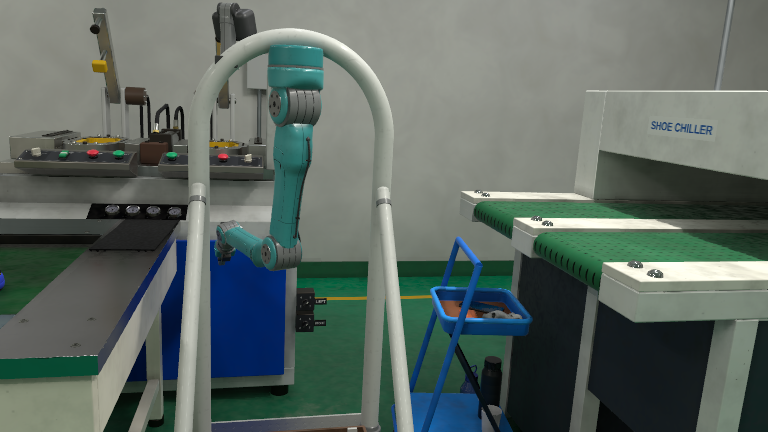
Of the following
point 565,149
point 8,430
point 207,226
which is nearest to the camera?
point 8,430

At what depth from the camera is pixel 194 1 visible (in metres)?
3.679

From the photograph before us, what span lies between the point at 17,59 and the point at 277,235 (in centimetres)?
282.1

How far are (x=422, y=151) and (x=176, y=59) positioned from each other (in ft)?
5.702

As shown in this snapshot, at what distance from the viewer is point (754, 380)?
1.330 m

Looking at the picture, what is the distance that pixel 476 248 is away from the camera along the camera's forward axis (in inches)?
173.92

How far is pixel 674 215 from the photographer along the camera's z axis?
6.768 feet

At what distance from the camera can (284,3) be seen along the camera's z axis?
378.8 cm

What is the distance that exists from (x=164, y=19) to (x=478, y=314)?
2829mm

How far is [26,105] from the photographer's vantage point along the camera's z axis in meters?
3.608

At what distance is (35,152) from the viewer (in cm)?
215.4

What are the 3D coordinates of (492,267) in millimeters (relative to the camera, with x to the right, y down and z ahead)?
(825, 392, 4464)

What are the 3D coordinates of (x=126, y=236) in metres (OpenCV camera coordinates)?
(-0.837, 0.067, 1.908)

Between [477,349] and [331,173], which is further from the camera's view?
[331,173]

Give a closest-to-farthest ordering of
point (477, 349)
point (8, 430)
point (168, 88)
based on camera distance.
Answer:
point (8, 430) → point (477, 349) → point (168, 88)

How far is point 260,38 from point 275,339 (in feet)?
4.347

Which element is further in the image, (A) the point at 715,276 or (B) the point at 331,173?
(B) the point at 331,173

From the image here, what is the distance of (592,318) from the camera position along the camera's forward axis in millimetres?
1823

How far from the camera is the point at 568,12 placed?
13.730ft

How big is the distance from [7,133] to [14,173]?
5.483 ft

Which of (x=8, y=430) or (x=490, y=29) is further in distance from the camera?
(x=490, y=29)

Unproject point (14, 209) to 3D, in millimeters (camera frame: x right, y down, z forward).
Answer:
(-1390, -24, 2208)

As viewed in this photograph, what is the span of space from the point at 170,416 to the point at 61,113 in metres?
2.265
